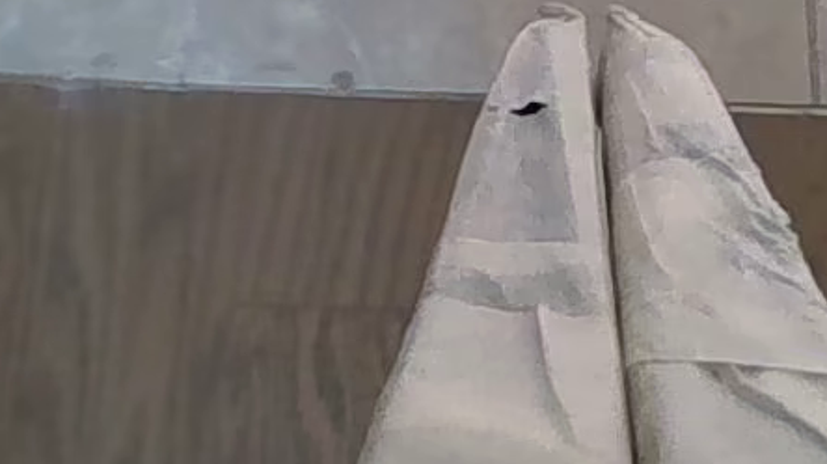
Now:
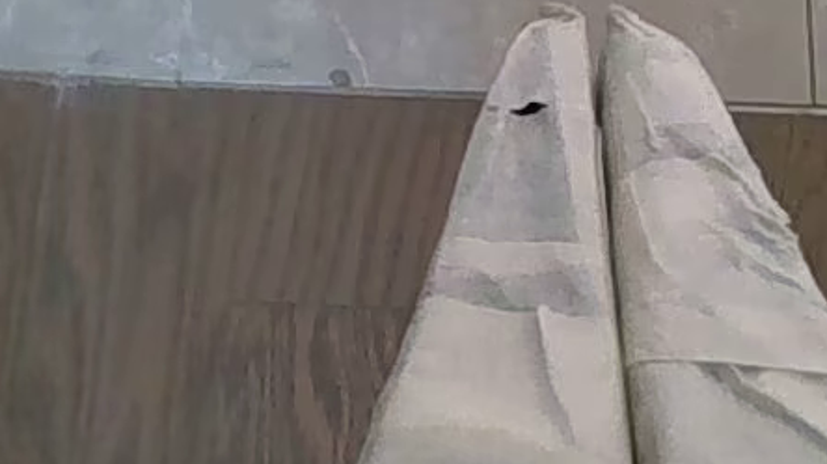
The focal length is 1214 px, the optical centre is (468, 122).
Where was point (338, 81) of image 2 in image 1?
[340, 83]
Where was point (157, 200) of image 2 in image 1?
[161, 202]
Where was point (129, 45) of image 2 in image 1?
[133, 48]
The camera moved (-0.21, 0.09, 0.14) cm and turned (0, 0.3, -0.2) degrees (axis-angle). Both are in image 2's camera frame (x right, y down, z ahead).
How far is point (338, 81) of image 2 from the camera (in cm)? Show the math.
Match in image 1: (340, 83)
Lens distortion: small
Corrected for the turn = (340, 83) rotated by (0, -0.3, 0.2) degrees = (334, 83)
Disparity in x = 334 - 338 = -4 px, too small to triangulate
Depth by eye ≈ 74.8 cm
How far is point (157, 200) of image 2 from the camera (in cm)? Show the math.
Match in image 1: (161, 202)
Lens distortion: small
Corrected for the turn = (161, 202) rotated by (0, -0.3, 0.2) degrees = (154, 201)
Disparity in x = 154 - 157 = -3 px, too small to triangulate
Depth by eye ≈ 71.9 cm
